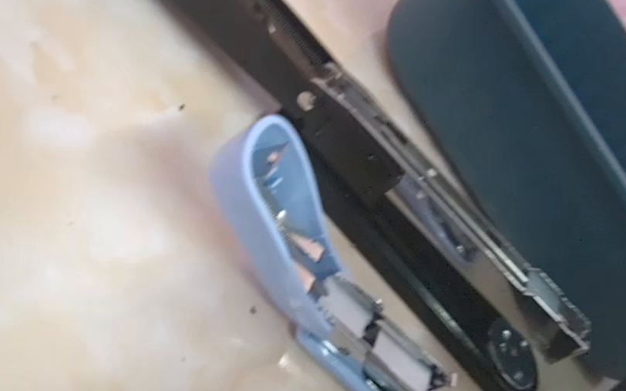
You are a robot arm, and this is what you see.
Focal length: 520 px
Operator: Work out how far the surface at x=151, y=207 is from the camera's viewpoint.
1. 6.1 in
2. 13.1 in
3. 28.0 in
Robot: 1. 6.1 in
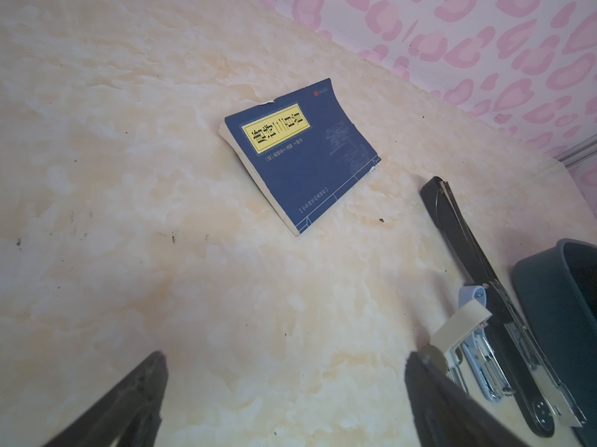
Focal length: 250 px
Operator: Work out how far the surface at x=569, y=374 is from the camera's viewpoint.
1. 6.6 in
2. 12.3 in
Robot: 2. 12.3 in
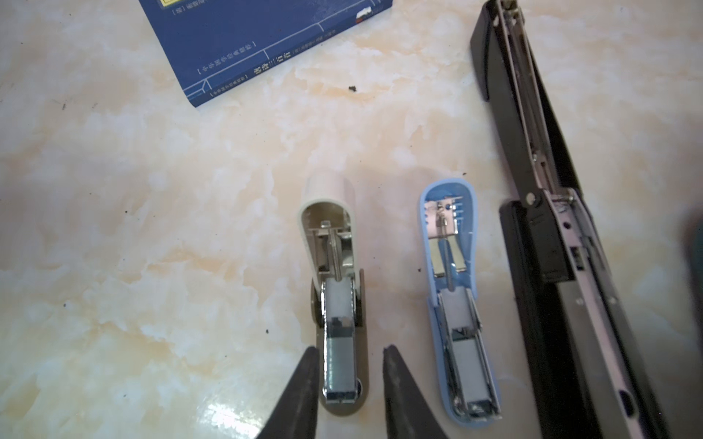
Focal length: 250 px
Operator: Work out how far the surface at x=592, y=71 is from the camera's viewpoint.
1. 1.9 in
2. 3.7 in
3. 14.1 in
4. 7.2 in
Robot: 4. 7.2 in
